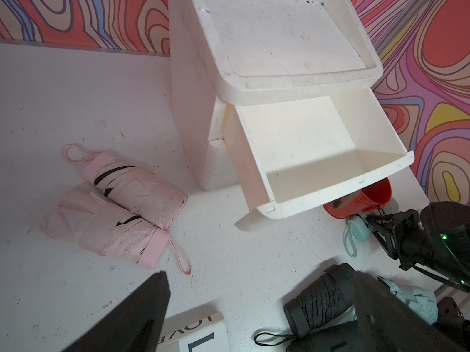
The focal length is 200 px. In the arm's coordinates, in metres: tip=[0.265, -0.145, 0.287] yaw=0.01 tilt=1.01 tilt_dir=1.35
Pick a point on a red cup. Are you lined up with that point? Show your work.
Red cup: at (368, 199)
Going straight down, the gripper lands at: (202, 287)
Error right in the image ~ 0.293 m
Error up in the image ~ 0.144 m
Image right, in the arm's axes = (cos(yaw), sin(yaw)) = (cos(0.01), sin(0.01)) = (1.000, 0.010)
Image up, in the arm's axes = (-sin(yaw), cos(yaw)) = (-0.010, 1.000)
Move = error right * image right + error up * image up = 0.293 * (1.000, 0.010) + 0.144 * (-0.010, 1.000) = (0.292, 0.147) m
Goal = tip + move = (0.265, -0.145) + (0.292, 0.147) = (0.557, 0.002) m
Distance to move = sqrt(0.292**2 + 0.147**2) = 0.327 m
Lined up (within 0.02 m)? 0.327 >= 0.02, so no
